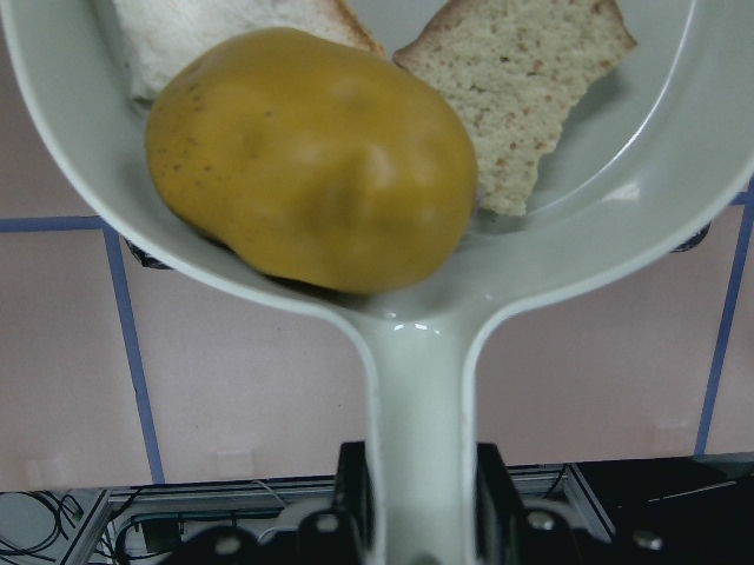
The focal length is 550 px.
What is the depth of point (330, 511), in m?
0.120
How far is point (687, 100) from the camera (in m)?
0.194
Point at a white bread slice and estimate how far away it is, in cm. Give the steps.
Position in the image: (511, 64)
Opposite edges: (428, 25), (567, 116)
Size in the image = sqrt((567 - 428)^2 + (116 - 25)^2) = 166 px
Actual size ≈ 5.9 cm
Depth = focal length * actual size / size in the image = 550 * 5.9 / 166 = 19.5 cm
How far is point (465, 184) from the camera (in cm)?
15.9
